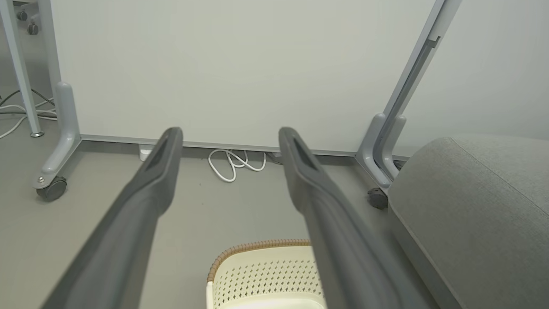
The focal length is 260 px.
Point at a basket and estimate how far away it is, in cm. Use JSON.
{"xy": [263, 281], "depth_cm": 50.8}
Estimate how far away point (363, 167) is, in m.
0.891
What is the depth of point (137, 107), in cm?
75.1
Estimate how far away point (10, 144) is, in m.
0.803
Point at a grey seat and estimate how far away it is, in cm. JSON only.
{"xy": [485, 190], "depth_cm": 45.3}
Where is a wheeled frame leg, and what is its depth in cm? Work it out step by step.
Position in the image: (50, 183)
Opposite edges: (46, 200), (73, 95)
Span in the image = √((73 - 46)² + (200 - 95)²) = 108 px
Real span ≈ 28.3 cm
Depth = focal length · real span / span in the image = 260 · 28.3 / 108 = 68.1 cm
